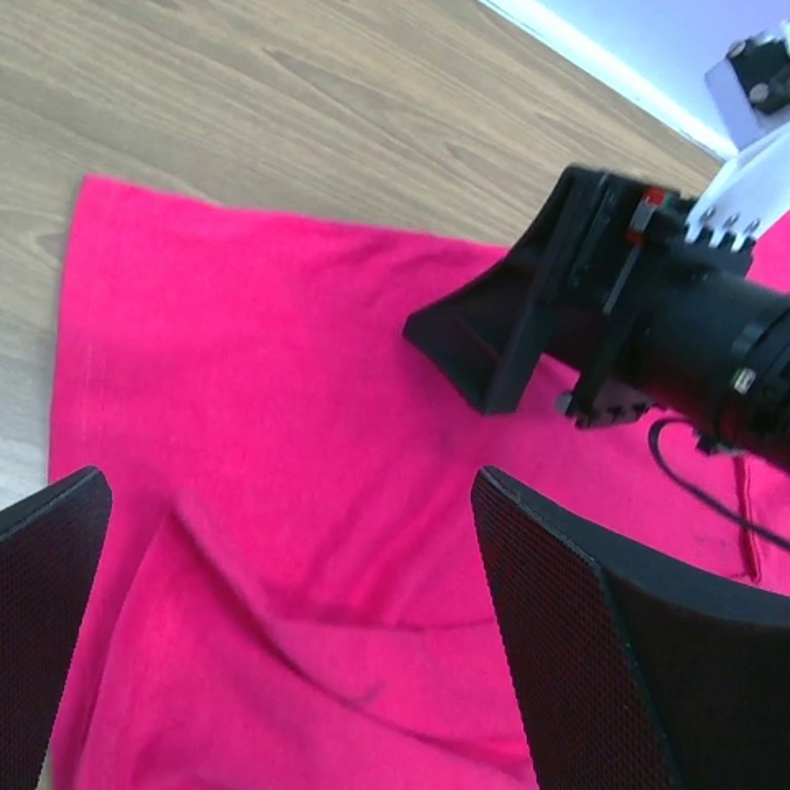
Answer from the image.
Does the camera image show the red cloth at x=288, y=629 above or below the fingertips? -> Below.
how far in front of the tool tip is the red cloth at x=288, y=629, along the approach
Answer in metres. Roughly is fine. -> Around 0.02 m.
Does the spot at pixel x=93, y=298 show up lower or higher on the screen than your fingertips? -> Higher.
